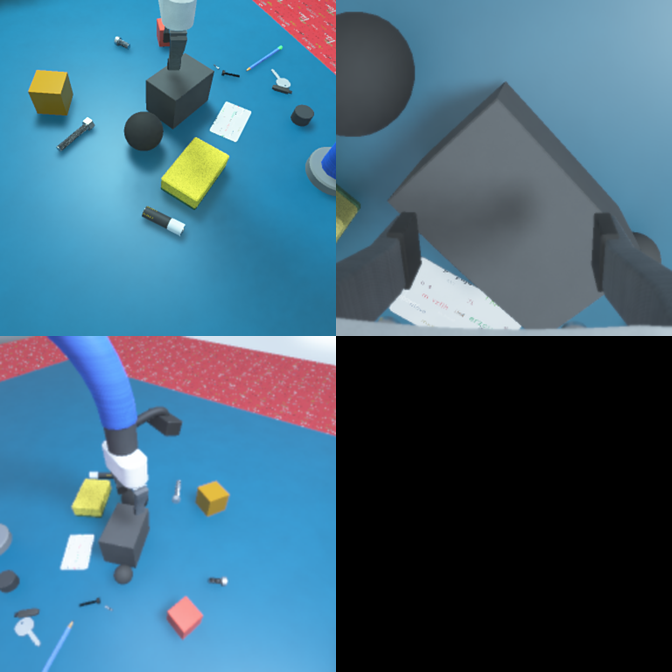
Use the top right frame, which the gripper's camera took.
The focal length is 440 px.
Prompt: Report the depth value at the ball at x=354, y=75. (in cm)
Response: About 19.3 cm.

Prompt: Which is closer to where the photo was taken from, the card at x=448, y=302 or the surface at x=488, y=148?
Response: Pretty sure it's the surface at x=488, y=148.

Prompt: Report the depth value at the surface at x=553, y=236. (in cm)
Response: Roughly 19.9 cm from the viewpoint.

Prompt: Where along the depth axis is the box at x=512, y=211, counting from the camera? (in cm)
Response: Somewhere near 19.6 cm.

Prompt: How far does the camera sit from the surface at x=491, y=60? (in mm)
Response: About 251 mm from the camera.

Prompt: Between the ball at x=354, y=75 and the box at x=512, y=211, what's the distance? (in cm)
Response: Around 9.5 cm.

